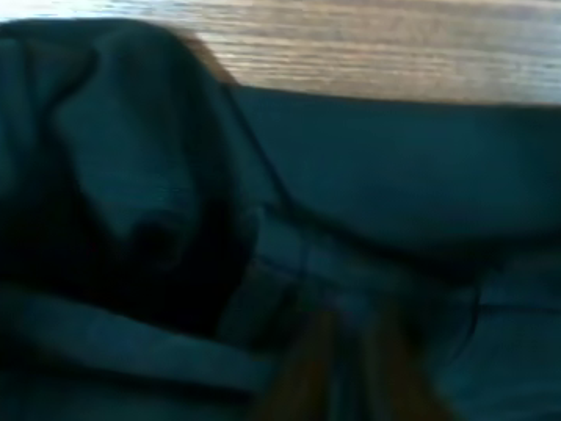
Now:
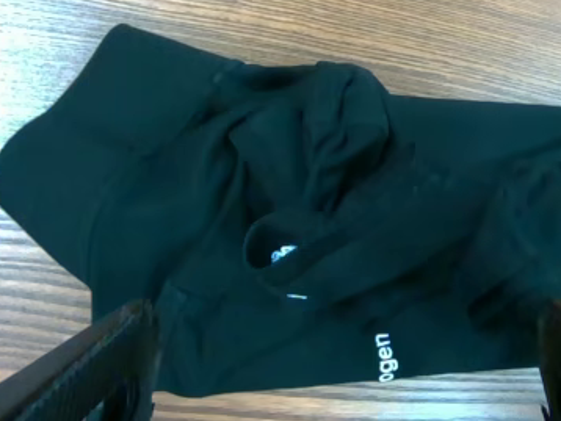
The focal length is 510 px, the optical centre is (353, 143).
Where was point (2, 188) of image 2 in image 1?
out of view
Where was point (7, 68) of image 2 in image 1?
out of view
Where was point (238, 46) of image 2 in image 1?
[176, 1]
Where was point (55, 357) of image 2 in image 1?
on the gripper
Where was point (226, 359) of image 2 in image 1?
out of view
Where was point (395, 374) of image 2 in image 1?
out of view
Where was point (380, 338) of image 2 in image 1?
out of view
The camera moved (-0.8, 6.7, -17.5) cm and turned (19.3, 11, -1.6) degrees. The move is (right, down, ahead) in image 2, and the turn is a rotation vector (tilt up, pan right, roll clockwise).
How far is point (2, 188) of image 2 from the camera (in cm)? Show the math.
In image 1: out of view, so can't triangulate
Estimated depth ≈ 25.8 cm
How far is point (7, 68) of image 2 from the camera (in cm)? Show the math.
In image 1: out of view, so can't triangulate
Estimated depth ≈ 28.0 cm
